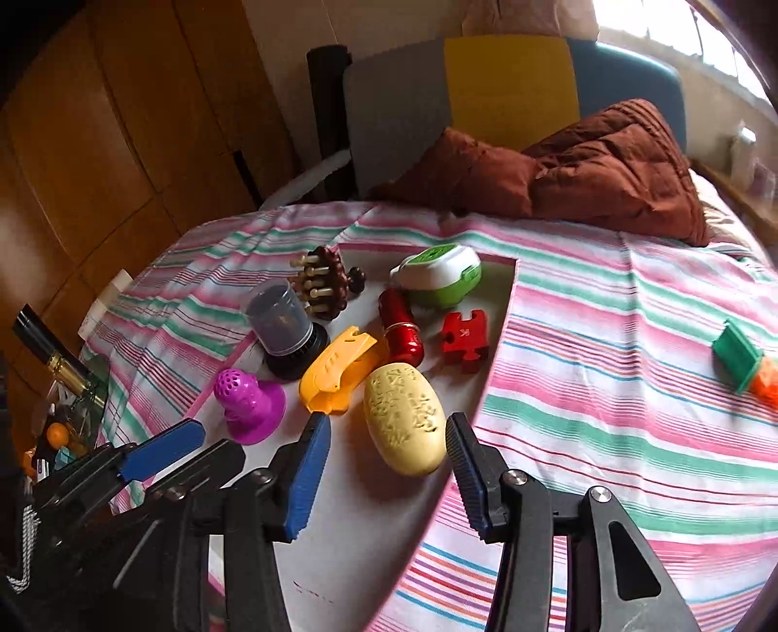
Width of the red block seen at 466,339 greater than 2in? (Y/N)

N

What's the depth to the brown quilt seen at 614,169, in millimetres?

256

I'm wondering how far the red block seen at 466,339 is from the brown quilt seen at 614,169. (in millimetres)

334

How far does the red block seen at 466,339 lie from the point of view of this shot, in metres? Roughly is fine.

0.20

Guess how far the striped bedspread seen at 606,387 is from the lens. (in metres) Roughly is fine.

0.17

